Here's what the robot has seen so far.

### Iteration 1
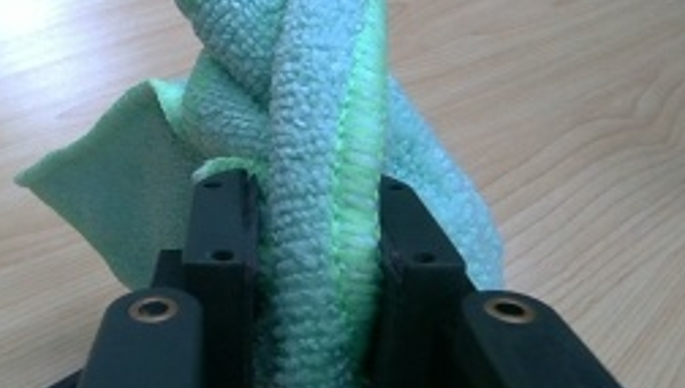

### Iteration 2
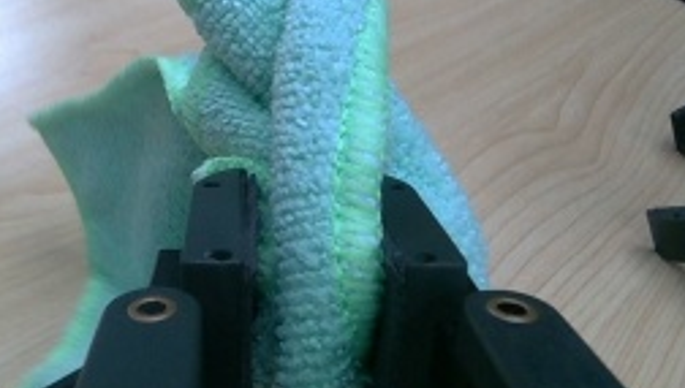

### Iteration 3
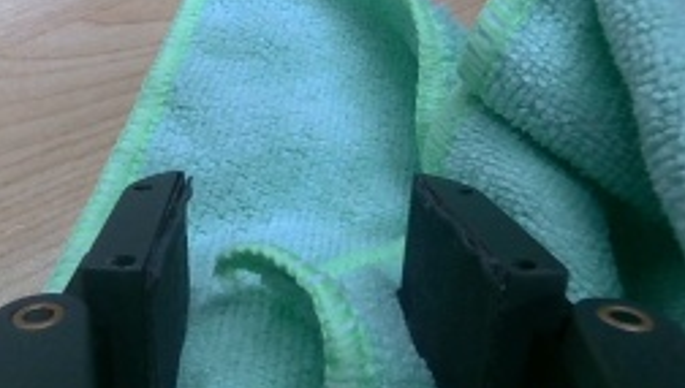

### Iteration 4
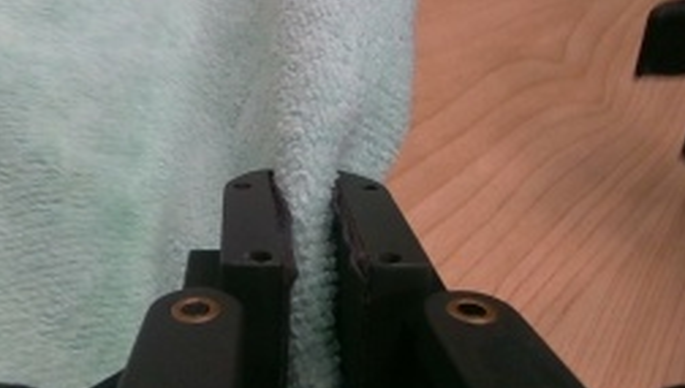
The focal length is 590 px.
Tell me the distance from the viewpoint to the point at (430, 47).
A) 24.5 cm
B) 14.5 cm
A) 24.5 cm
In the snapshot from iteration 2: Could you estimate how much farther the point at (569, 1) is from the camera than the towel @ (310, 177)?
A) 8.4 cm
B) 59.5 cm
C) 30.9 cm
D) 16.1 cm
C) 30.9 cm
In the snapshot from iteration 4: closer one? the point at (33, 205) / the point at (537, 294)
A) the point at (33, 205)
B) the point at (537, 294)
A) the point at (33, 205)
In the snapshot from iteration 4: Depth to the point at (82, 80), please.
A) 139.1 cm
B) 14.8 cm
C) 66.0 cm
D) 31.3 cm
B) 14.8 cm
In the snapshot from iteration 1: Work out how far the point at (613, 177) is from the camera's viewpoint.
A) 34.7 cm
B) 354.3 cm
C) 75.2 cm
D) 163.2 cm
A) 34.7 cm
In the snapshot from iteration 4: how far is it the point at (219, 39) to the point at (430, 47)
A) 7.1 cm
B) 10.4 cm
B) 10.4 cm
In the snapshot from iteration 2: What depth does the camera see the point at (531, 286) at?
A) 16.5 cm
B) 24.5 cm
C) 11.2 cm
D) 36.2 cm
B) 24.5 cm
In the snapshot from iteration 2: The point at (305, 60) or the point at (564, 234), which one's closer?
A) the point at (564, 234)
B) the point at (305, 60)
B) the point at (305, 60)
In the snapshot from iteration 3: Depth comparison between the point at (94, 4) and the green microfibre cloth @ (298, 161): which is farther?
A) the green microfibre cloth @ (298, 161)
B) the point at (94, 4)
B) the point at (94, 4)
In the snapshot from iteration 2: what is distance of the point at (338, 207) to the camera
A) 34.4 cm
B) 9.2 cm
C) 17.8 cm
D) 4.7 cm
B) 9.2 cm
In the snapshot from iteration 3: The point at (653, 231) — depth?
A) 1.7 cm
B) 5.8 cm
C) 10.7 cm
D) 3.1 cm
C) 10.7 cm
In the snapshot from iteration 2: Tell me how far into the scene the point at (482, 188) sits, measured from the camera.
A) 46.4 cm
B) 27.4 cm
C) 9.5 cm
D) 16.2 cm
B) 27.4 cm
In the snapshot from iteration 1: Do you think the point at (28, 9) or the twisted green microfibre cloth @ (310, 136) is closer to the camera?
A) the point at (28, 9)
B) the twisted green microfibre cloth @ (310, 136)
B) the twisted green microfibre cloth @ (310, 136)
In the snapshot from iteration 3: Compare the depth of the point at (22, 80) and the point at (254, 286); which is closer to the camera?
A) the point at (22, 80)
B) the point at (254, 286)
B) the point at (254, 286)
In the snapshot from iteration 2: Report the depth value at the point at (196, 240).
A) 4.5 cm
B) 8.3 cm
B) 8.3 cm
